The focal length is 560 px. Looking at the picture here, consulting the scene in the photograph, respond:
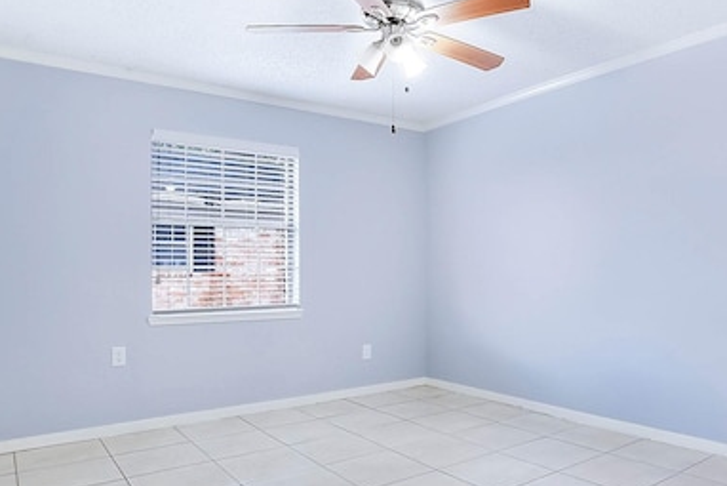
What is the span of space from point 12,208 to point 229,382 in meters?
1.69

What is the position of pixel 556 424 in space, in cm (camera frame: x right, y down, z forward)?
(131, 123, 359)

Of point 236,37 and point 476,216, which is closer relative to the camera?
point 236,37

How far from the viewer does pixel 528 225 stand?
4.05 meters

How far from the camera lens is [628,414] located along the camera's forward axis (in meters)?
3.27

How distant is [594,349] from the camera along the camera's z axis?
3.49 meters

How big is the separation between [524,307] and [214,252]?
2296mm

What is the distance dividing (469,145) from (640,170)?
5.30 feet

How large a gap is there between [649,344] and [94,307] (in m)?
3.44

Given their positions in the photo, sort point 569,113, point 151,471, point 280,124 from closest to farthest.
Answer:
point 151,471 < point 569,113 < point 280,124

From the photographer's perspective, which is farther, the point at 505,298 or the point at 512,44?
the point at 505,298

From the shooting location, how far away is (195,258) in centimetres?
412

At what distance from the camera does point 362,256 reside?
4.73m

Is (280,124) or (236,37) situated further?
(280,124)

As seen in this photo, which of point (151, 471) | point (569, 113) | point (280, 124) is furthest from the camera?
point (280, 124)

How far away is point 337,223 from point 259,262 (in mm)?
697

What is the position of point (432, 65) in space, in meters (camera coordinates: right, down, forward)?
(0.46, -1.13, 3.63)

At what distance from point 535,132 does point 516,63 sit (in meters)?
0.64

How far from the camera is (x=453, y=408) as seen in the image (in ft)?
13.4

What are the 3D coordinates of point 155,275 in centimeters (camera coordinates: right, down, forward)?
(-136, 23, 396)

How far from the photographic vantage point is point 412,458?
3059 mm

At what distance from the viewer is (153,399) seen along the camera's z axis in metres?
3.87

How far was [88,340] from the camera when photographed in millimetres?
3705
